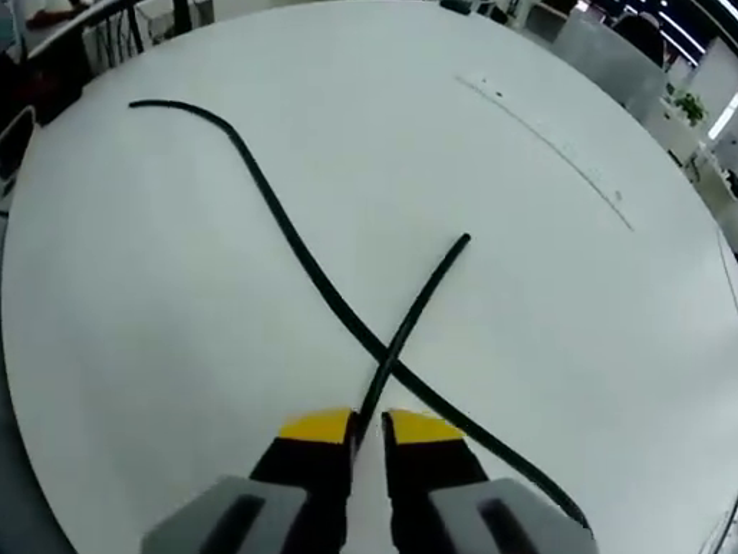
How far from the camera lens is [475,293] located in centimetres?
17.7

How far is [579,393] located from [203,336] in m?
0.232

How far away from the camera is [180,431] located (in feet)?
0.389

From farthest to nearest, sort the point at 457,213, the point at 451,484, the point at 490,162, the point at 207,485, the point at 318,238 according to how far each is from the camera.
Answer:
the point at 490,162 > the point at 457,213 > the point at 318,238 > the point at 207,485 > the point at 451,484

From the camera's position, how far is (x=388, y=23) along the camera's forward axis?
0.408 metres

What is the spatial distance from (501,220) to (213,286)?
0.200m

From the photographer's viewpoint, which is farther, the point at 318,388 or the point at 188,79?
the point at 188,79

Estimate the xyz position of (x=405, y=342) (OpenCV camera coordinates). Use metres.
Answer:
(0.019, 0.035, 0.158)

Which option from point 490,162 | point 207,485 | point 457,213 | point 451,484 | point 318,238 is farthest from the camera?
point 490,162

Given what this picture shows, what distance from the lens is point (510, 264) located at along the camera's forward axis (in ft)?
0.626

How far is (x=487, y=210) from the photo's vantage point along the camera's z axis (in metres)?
0.210

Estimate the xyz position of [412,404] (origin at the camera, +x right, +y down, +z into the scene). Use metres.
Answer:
(0.022, 0.064, 0.143)

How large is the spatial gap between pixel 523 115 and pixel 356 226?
28.1cm

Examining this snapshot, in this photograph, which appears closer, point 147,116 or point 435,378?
point 435,378

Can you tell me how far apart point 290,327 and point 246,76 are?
289 millimetres

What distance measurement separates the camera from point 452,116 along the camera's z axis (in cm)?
26.5

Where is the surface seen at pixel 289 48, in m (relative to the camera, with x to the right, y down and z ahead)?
(-0.108, -0.305, 0.310)

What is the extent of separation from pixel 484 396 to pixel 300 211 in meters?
0.156

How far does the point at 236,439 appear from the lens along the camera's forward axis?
4.83 inches

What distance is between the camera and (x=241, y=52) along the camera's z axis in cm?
29.8

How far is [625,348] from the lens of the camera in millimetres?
174

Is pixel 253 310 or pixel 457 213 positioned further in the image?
pixel 457 213

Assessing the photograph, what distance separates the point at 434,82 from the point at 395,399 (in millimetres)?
335
